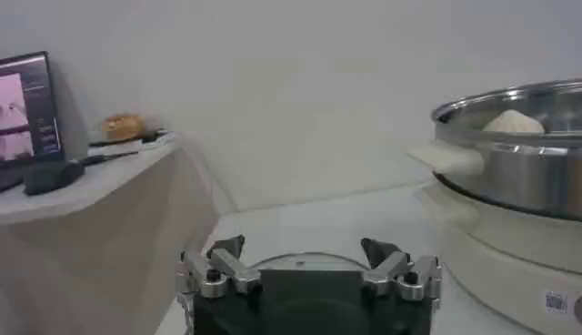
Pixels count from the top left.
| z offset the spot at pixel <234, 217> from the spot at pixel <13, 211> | 33cm |
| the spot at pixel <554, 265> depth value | 28cm |
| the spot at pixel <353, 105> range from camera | 68cm |
